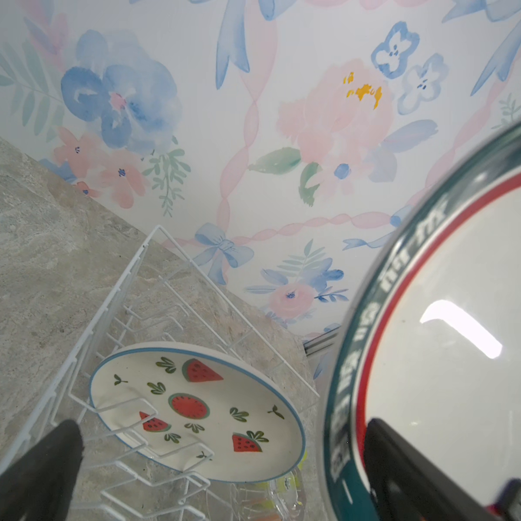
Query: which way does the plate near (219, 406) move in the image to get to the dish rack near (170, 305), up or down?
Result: up
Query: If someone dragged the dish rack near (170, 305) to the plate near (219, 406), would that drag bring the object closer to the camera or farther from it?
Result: closer
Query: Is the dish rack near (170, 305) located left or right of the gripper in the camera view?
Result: left
